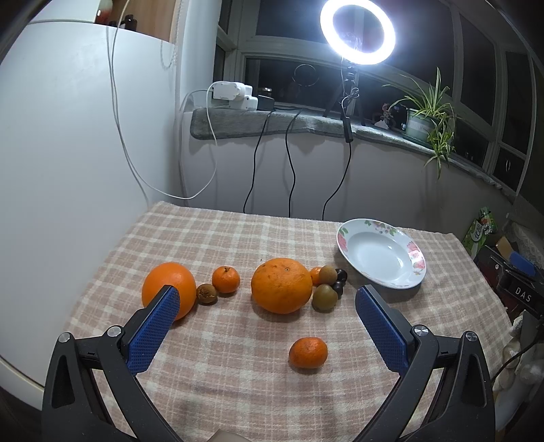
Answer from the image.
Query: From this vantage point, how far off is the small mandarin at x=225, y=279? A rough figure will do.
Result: 255 mm
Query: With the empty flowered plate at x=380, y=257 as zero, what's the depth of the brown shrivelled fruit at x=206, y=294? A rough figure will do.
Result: -99 mm
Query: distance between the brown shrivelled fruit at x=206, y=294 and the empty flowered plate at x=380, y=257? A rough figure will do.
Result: 300 mm
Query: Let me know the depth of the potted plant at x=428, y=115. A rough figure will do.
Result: 448 mm
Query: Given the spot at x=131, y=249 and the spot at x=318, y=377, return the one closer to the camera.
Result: the spot at x=318, y=377
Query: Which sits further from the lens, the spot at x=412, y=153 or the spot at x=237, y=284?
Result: the spot at x=412, y=153
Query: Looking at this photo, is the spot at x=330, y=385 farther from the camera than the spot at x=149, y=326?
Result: yes
